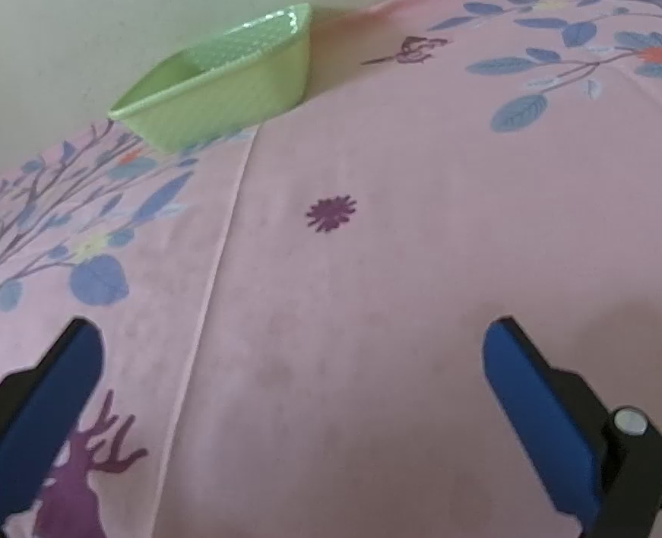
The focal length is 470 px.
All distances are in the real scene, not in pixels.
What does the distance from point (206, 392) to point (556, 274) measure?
0.14 m

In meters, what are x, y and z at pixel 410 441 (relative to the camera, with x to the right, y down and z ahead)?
(0.025, 0.054, 0.137)

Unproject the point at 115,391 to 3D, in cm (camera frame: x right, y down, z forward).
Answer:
(-9.5, 5.8, 19.1)

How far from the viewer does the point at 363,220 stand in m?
0.22

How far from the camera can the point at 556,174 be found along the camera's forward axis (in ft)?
0.62

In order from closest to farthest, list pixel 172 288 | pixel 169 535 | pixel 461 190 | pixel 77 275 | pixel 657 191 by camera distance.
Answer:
1. pixel 169 535
2. pixel 657 191
3. pixel 461 190
4. pixel 172 288
5. pixel 77 275

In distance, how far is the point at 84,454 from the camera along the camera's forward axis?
16.9 centimetres

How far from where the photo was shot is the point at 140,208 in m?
0.30

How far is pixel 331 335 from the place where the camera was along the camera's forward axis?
17.6 cm

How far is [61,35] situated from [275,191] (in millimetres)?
381

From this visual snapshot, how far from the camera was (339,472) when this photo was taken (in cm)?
13.7

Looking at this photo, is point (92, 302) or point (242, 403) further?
point (92, 302)

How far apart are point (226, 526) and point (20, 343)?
19.4 centimetres

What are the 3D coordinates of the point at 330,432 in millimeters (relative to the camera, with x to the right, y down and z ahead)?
(0, 54, 148)

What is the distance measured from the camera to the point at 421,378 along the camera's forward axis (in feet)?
0.49

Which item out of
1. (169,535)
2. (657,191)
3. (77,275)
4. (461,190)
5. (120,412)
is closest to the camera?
(169,535)

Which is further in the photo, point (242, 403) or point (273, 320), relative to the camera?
point (273, 320)

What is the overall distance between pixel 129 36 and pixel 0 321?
337mm

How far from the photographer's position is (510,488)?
0.12 metres

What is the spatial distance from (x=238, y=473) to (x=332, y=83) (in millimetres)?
300

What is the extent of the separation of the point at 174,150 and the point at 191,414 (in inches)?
10.11

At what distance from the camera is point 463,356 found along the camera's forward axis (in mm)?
151

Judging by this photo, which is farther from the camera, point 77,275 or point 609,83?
point 77,275
